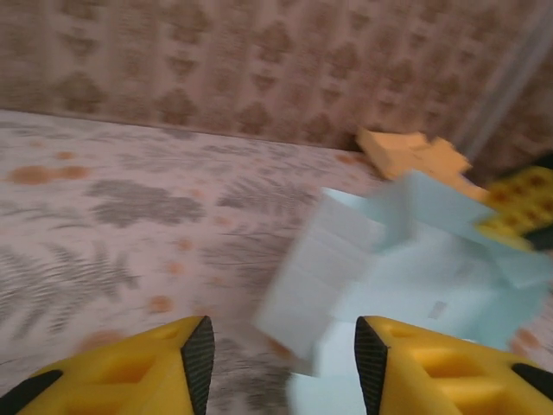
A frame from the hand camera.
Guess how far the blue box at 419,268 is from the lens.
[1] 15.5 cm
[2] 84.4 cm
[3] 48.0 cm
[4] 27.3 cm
[4]
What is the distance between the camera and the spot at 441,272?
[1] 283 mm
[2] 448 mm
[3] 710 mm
[1]
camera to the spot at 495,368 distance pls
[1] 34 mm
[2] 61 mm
[2]
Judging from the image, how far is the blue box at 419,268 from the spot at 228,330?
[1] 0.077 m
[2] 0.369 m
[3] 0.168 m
[3]
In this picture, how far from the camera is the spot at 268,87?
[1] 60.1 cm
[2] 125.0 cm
[1]
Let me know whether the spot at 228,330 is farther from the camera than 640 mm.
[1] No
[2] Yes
[1]
